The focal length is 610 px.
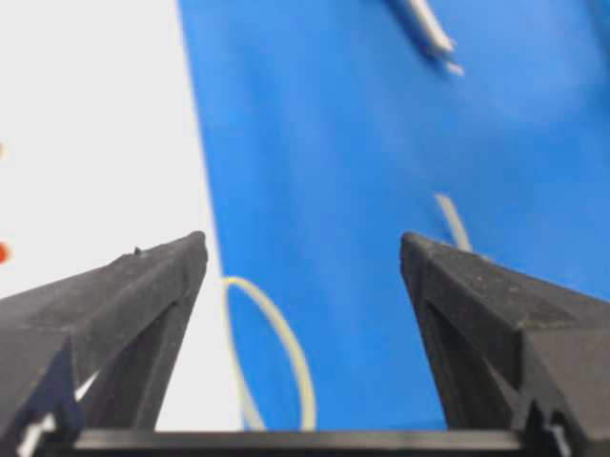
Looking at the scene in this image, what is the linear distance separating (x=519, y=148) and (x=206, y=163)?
0.193m

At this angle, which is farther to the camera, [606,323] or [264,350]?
[264,350]

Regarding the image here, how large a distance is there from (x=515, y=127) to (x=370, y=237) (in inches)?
4.67

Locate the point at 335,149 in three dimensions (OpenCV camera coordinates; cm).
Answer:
(2.5, -4.6, 37.1)

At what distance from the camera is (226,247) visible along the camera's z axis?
0.349 meters

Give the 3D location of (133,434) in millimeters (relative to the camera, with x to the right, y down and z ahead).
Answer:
(-19, 25, 72)

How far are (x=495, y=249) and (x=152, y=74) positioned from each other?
234 mm

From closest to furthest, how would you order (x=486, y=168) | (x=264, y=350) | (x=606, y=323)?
(x=606, y=323), (x=264, y=350), (x=486, y=168)

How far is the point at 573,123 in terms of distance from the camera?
380mm

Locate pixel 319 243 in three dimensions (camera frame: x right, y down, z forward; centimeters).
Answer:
(1.5, 1.1, 35.3)

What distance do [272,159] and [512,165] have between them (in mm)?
147

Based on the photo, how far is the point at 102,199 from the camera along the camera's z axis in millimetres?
349

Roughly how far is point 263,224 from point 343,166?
61mm

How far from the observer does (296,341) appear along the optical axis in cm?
33.2

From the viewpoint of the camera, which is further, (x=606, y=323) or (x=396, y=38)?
(x=396, y=38)

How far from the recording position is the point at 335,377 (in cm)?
32.7

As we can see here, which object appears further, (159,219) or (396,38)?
(396,38)

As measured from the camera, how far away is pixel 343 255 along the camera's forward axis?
350 mm

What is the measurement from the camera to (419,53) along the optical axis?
39.2 cm

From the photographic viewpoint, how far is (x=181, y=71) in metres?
0.384

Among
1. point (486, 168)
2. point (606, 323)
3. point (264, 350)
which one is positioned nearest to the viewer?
point (606, 323)

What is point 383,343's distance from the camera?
33.3 cm

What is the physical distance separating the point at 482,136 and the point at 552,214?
0.063m
